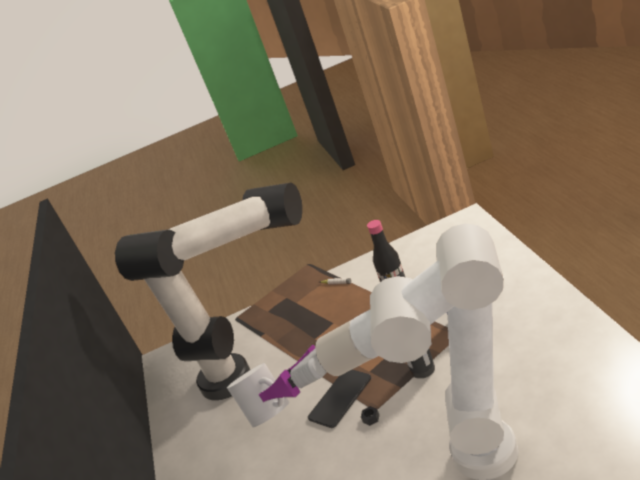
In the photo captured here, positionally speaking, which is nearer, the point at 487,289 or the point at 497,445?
the point at 487,289

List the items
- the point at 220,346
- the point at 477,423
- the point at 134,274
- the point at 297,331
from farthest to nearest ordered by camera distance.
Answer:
the point at 297,331 → the point at 220,346 → the point at 134,274 → the point at 477,423

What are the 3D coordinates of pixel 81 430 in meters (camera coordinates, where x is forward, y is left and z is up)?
(1.192, 0.391, -0.312)

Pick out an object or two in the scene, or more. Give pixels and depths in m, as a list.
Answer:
- nut [370,412]: 1.444 m

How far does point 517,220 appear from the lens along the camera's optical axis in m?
3.391

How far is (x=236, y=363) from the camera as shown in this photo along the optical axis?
65.60 inches

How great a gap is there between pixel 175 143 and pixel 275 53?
5.107 feet

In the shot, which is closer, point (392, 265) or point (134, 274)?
point (134, 274)

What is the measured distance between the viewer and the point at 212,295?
371.3 centimetres

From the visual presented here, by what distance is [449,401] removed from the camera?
48.71 inches

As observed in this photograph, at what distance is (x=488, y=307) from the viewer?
3.541 ft

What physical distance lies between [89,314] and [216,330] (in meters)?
0.272

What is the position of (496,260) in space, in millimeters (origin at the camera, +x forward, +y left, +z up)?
(1030, -250, -29)

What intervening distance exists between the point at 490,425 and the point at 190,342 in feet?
2.252

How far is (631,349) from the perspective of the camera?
137.2 cm

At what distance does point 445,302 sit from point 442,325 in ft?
1.856

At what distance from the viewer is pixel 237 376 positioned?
64.04 inches

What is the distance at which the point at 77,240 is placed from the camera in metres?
4.815
